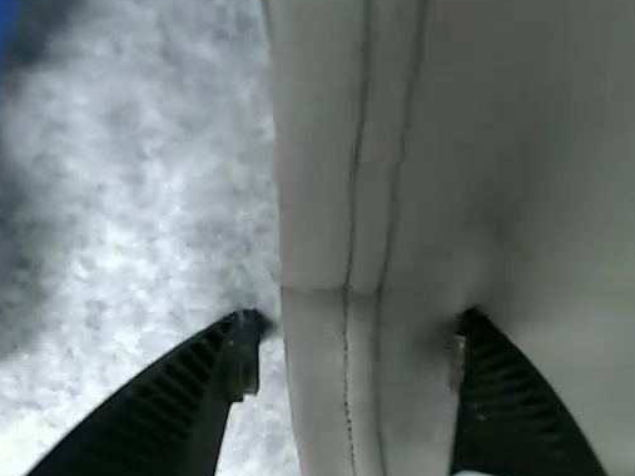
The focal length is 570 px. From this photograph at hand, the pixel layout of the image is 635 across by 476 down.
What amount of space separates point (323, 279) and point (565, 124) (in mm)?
51

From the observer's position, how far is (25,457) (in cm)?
13.8

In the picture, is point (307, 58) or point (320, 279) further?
point (320, 279)

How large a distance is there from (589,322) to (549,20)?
0.07 m

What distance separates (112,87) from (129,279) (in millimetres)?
39

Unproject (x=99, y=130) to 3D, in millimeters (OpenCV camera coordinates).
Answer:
(-36, -18, 93)

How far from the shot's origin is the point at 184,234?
107 millimetres

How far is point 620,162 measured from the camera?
10.4 cm

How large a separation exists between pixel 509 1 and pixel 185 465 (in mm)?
85

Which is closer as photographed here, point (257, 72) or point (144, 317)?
point (257, 72)

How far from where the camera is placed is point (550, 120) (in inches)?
3.88

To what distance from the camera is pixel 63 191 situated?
0.10 meters

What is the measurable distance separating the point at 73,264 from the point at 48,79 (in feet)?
0.12

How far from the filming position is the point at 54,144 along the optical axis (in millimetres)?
93

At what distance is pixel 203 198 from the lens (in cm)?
10.3

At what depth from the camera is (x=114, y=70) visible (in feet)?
0.29

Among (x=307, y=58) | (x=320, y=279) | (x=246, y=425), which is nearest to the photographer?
(x=307, y=58)

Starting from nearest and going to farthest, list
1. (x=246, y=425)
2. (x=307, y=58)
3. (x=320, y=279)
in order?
(x=307, y=58), (x=320, y=279), (x=246, y=425)

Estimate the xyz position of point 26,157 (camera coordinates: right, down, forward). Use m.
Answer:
(-0.049, -0.014, 0.094)

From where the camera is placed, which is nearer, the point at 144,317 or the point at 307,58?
the point at 307,58

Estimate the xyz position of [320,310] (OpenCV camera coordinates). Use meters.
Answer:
(0.000, 0.015, 0.117)

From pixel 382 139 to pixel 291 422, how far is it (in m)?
0.08

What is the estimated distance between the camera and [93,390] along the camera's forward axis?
0.13 m
